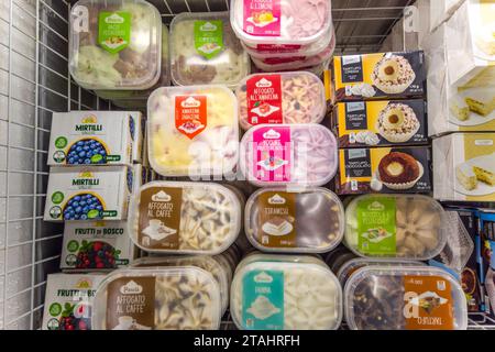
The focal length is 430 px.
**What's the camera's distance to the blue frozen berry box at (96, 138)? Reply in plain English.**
Roughly 76.4 centimeters from the viewpoint.

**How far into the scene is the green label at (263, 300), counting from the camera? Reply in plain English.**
I'd say 65.4 centimeters.

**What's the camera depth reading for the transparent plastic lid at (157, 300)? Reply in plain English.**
About 64.8 centimeters from the camera.

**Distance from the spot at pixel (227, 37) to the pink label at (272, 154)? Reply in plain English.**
Close to 24.9 centimeters.

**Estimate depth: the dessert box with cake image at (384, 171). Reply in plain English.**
I'd estimate 68.5 centimeters.

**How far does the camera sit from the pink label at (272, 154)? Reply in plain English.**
Estimated at 71.7 centimeters.

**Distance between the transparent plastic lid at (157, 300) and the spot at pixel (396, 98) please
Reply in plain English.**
Close to 49.6 centimeters.

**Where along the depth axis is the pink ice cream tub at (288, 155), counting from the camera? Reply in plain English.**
Around 71.5 centimeters.

